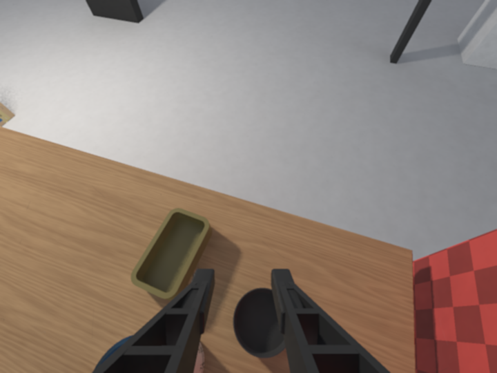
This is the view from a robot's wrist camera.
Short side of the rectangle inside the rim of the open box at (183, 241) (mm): 53
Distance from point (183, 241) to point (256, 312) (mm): 141
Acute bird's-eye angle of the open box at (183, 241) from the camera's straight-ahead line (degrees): 23
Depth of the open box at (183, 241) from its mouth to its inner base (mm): 23
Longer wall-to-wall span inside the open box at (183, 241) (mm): 101
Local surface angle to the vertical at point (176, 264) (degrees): 90
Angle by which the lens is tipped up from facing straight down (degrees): 31
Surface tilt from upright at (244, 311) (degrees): 90
